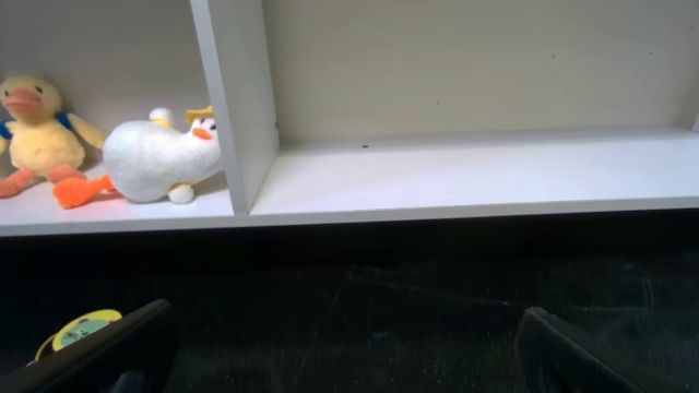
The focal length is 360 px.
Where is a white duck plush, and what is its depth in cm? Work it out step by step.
Position in the image: (158, 158)
Edge pixels: (135, 121), (138, 201)
Size in the image = √((138 - 135)² + (201 - 121)²) = 80 px
Actual size ≈ 7.4 cm
Depth = focal length · actual size / size in the image = 360 · 7.4 / 80 = 33.3 cm
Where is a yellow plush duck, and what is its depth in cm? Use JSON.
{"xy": [47, 151], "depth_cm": 38.2}
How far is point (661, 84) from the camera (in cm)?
43.5
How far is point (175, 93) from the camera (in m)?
0.416
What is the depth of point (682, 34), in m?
0.411
